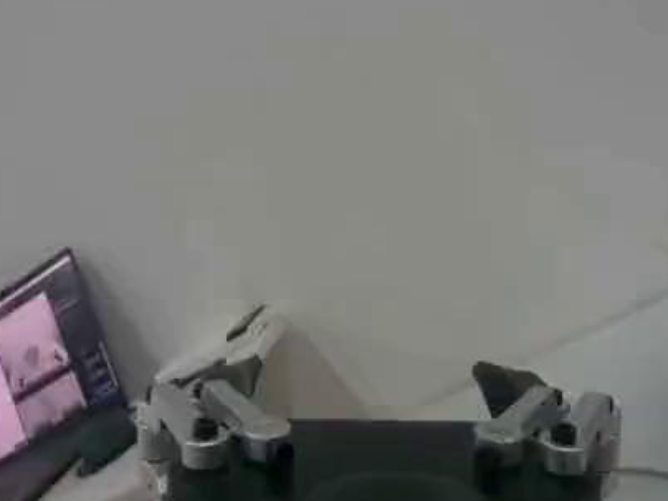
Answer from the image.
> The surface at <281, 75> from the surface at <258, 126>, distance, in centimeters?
7.2
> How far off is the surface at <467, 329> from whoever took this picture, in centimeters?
72.1
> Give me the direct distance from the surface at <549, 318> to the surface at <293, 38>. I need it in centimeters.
47.5
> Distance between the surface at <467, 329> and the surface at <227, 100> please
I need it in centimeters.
43.5
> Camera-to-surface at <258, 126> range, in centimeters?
70.5
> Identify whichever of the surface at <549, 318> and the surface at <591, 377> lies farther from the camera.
surface at <549, 318>
